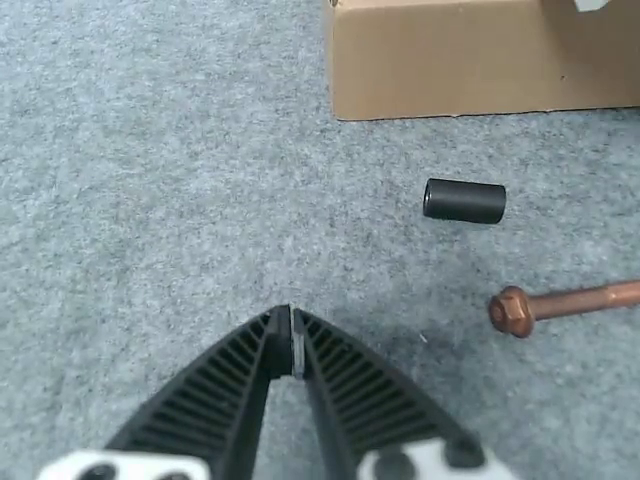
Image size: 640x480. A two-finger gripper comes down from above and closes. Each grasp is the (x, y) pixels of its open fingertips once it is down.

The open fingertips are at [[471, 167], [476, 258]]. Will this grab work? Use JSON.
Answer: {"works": true}

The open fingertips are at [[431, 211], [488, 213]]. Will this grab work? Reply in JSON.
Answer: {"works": false, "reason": "too_narrow"}

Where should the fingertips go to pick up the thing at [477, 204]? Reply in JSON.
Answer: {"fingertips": [[459, 241], [460, 178]]}

